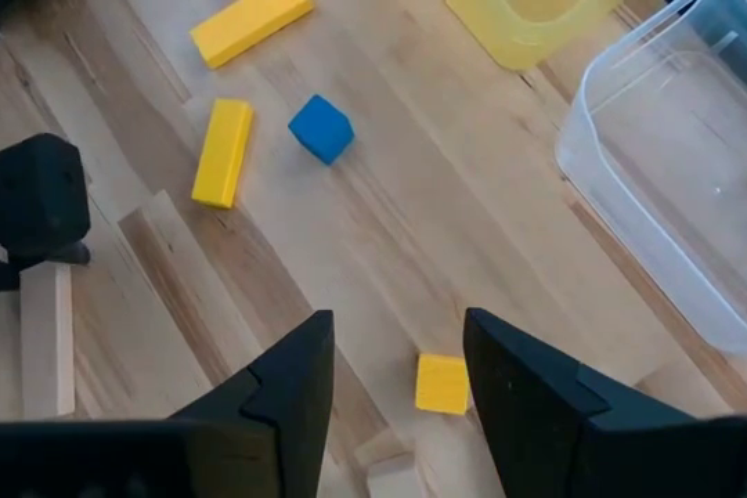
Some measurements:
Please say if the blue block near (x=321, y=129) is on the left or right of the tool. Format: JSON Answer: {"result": "left"}
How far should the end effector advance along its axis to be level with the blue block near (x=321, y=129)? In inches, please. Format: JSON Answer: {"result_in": 8}
